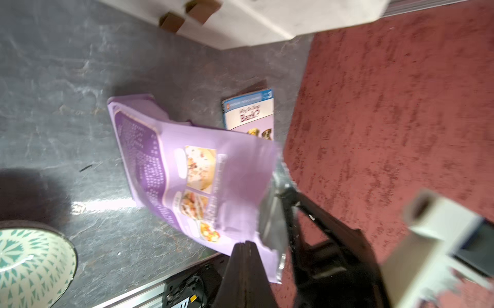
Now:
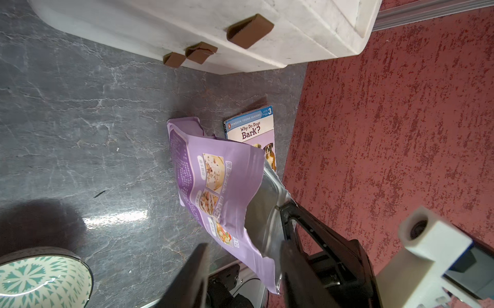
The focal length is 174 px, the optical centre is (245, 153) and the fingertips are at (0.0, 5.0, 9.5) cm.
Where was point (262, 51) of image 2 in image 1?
[270, 12]
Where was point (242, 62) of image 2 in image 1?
[246, 28]
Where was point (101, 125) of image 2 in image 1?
[87, 91]
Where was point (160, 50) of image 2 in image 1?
[156, 9]
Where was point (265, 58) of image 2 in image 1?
[272, 24]
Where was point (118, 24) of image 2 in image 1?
out of view
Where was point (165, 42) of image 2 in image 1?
out of view
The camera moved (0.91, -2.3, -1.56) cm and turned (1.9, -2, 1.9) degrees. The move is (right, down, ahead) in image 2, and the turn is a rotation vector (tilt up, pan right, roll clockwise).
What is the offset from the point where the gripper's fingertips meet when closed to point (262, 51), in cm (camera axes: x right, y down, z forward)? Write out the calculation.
Match in image 1: (270, 12)
Lens distortion: small
With the camera's turn undone = (270, 12) rotated by (-1.9, 2, -1.9) degrees = (271, 20)
Shift in y = 20 − 51 = -31 px
Pixels from centre = 20 − 153 = -133 px
Depth = (focal length × move down − pixels from centre × move ahead) ÷ shift = (174 × (-2.3) − (-133) × (-1.56)) ÷ (-31) = (-400.2 − 207.48) ÷ (-31) = -607.68 ÷ (-31) = 19.6 cm
Right of the camera ≈ 2.0 cm
Down from the camera ≈ -10.7 cm
From the fingertips = (right, down, depth) − fingertips = (2.0, -10.7, 19.6) − (0.0, 5.0, 9.5) = (2.0, -15.7, 10.1) cm
Is that point where the fingertips would close? no
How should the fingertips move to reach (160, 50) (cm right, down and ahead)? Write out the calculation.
Match in image 1: (156, 9)
Lens distortion: small
With the camera's turn undone = (156, 9) rotated by (-1.9, 2, -1.9) degrees = (161, 24)
Shift in y = 24 − 50 = -26 px
Pixels from centre = 24 − 153 = -129 px
Depth = (focal length × move down − pixels from centre × move ahead) ÷ shift = (174 × (-2.3) − (-129) × (-1.56)) ÷ (-26) = (-400.2 − 201.24) ÷ (-26) = -601.44 ÷ (-26) = 23.1 cm
Right of the camera ≈ -11.2 cm
Down from the camera ≈ -12.8 cm
From the fingertips = (right, down, depth) − fingertips = (-11.2, -12.8, 23.1) − (0.0, 5.0, 9.5) = (-11.2, -17.8, 13.6) cm
Is that point where the fingertips would close? no
